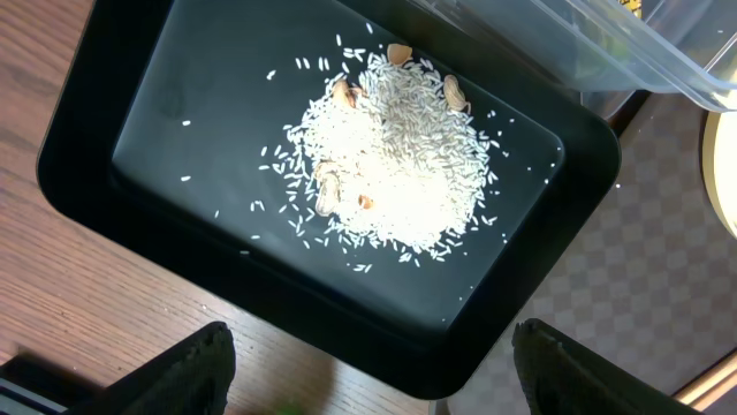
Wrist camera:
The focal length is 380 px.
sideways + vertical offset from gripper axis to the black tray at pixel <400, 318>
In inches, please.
The in-plane displacement from the gripper axis to the black tray at pixel <400, 318> amounts to 0.8 in right and 4.2 in down.

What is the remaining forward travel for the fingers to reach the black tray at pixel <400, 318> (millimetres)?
Projected onto the approach axis, the distance from the fingertips to the black tray at pixel <400, 318> comes to 125 mm.

